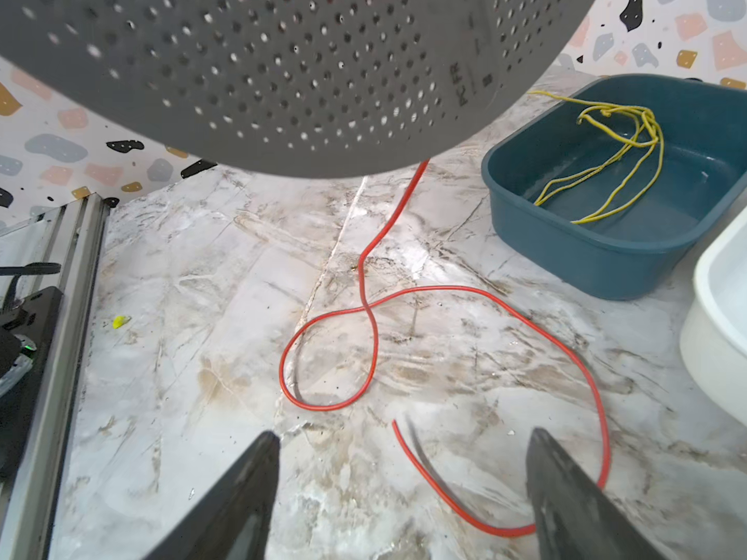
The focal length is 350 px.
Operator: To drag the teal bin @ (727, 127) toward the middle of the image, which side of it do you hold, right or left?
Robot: left
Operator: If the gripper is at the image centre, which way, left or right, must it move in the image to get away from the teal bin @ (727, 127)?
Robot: left
